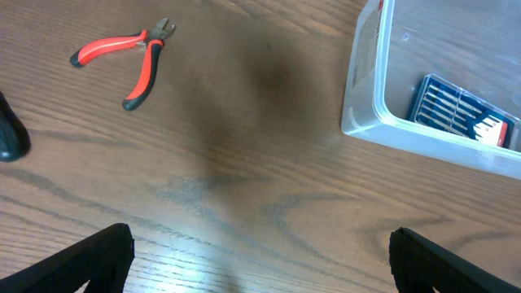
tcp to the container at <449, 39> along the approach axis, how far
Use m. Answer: 0.304 meters.
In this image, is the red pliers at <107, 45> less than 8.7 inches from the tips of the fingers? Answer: No.
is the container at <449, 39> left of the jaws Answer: No.
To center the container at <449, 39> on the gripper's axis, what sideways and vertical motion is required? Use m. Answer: Right by 0.248 meters; up by 0.048 meters.
